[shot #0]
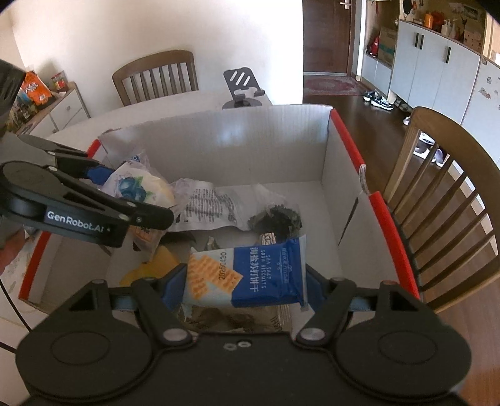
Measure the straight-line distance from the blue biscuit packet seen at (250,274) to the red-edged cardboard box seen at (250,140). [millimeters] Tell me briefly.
About 170 mm, straight-line.
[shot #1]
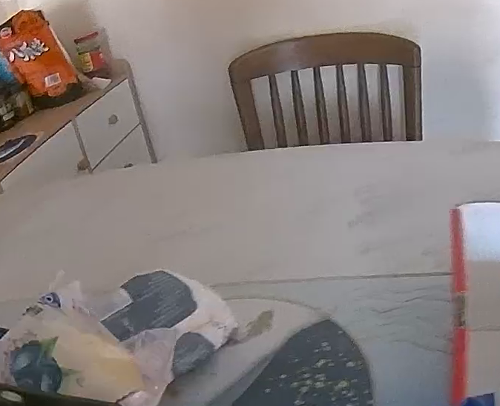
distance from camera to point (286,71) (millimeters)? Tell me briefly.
1317 mm or so.
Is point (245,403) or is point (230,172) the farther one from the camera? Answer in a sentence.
That would be point (230,172).
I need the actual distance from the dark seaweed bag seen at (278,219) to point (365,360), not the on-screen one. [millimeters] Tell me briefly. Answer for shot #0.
Estimated: 191 mm.
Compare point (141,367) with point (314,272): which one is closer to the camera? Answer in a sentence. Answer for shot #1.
It's point (141,367).
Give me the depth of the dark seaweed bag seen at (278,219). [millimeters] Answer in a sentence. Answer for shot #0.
The camera is 231 mm from the dark seaweed bag seen at (278,219).
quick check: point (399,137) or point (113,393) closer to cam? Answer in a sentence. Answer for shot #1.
I'd say point (113,393).
